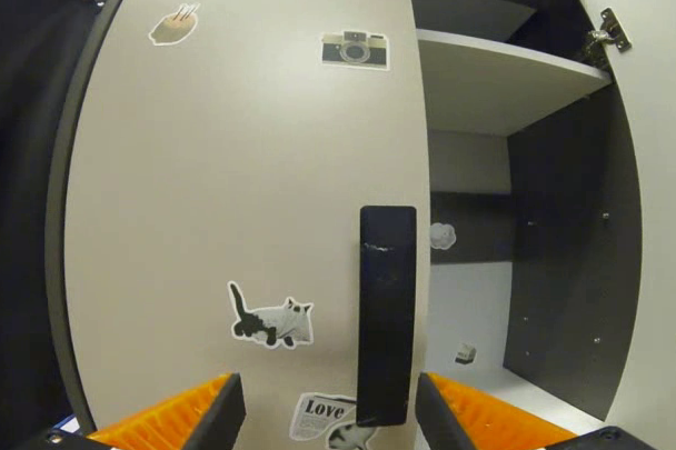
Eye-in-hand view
Query: Looking at the picture, what's the actual width of the black vertical handle @ (389, 221)? A rough figure will do. Reply in plain English.
Result: Around 3 centimeters across.
Query: Find the depth of the black vertical handle @ (389, 221). A rough figure will do. Reply in plain English.
Result: About 18 centimeters.
